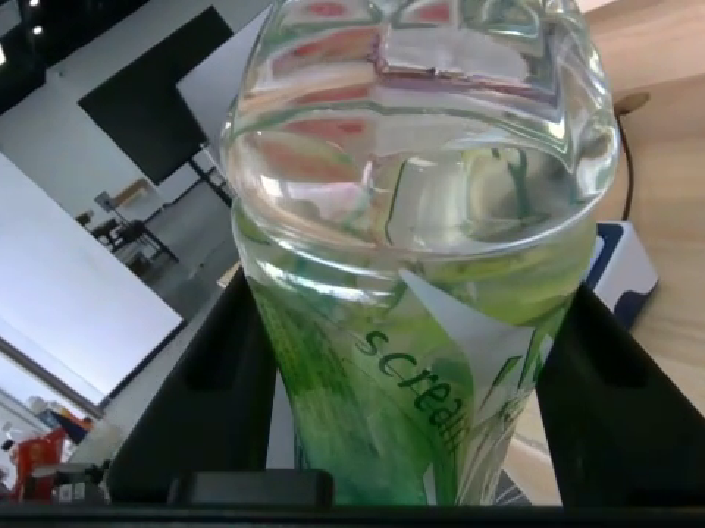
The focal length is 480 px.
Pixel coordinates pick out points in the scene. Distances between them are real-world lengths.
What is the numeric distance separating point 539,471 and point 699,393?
0.120 metres

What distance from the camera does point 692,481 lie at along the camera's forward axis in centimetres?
6.3

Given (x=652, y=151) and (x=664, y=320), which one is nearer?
(x=664, y=320)

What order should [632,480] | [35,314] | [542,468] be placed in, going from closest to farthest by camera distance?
[632,480] < [542,468] < [35,314]

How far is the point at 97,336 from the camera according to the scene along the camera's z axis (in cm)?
321.5

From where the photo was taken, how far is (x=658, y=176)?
492 mm

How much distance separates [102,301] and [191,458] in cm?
354.5

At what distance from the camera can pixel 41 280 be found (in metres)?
3.050

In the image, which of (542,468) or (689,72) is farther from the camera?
(689,72)

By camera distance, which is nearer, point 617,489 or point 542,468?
point 617,489

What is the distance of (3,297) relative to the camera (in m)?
2.970

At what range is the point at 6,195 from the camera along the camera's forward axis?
9.627 feet

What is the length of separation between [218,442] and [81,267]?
3.521 m

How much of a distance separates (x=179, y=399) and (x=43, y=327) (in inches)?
141.37

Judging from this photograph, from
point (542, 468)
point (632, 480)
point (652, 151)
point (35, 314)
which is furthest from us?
point (35, 314)

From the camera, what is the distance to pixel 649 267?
388mm

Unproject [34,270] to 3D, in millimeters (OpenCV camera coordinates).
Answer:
(-1972, 40, 3028)

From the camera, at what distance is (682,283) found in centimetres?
38.7

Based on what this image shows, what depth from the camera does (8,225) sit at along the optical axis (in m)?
2.950

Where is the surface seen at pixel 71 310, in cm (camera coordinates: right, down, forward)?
(-180.6, 29.7, 313.4)

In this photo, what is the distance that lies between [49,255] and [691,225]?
343.1 cm

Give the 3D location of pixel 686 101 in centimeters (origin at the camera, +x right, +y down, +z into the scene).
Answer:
(39.5, -19.2, 55.5)

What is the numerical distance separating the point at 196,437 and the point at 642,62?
73.5 cm
